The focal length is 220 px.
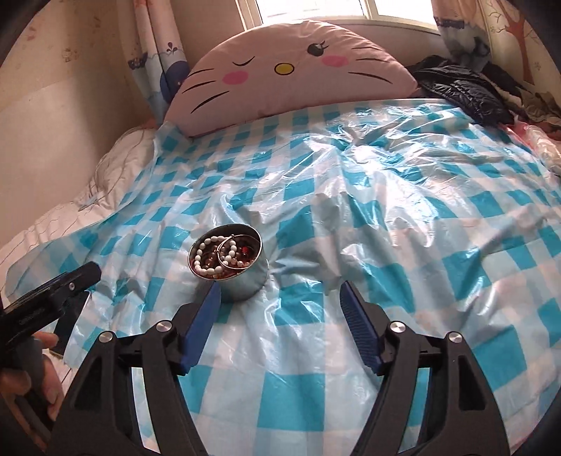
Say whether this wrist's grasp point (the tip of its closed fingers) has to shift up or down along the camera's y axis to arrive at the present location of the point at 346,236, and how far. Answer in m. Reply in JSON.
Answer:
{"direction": "up", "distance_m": 0.026}

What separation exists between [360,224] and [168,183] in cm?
58.0

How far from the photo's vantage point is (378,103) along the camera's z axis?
24.50 inches

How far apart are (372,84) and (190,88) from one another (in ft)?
2.370

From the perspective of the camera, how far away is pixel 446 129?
17.01 inches

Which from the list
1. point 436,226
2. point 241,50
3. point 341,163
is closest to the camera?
point 436,226

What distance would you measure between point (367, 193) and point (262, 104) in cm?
64.7

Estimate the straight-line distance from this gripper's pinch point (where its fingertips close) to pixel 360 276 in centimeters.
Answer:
11.1

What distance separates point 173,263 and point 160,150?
2.068ft

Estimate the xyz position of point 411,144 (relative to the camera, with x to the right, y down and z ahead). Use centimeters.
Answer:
(30.8, -19.3, 40.4)

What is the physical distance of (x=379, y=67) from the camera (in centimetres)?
58.9

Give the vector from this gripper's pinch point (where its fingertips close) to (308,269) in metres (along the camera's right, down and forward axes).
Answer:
(0.034, 0.012, 0.119)

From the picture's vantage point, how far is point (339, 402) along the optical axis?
12.7 cm

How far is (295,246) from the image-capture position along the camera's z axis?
0.901 ft

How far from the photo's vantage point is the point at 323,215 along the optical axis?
279 millimetres

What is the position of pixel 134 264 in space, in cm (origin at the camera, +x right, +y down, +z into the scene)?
(-26.5, 6.7, 33.0)

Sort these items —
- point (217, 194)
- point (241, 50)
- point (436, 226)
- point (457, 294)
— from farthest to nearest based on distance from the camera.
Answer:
point (241, 50) > point (217, 194) > point (436, 226) > point (457, 294)

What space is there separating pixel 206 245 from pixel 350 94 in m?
0.734

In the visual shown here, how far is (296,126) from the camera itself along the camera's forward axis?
2.183 feet

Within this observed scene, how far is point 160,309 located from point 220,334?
100mm

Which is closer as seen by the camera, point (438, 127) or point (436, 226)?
point (436, 226)

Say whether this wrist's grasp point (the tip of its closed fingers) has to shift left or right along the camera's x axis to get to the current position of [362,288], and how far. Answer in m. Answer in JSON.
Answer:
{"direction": "right", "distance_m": 0.081}

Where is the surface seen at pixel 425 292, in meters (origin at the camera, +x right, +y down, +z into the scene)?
(0.153, 0.066, 0.179)

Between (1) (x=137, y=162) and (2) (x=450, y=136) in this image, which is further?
(1) (x=137, y=162)

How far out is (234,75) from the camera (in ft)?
2.255

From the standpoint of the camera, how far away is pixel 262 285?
0.858 feet

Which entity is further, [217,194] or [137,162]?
[137,162]
